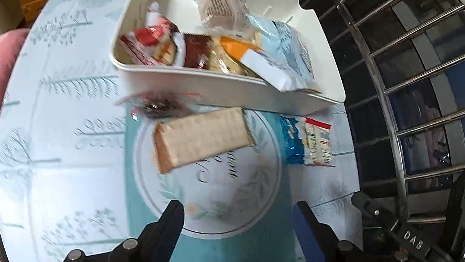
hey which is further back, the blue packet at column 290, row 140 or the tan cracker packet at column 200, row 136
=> The blue packet
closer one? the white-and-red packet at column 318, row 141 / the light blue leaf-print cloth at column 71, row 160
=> The light blue leaf-print cloth
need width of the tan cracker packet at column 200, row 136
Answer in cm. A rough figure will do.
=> 6 cm
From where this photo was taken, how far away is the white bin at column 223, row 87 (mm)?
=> 214 mm
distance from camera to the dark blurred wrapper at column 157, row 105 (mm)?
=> 218 mm
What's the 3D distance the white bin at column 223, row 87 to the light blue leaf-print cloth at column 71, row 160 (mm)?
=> 200 mm
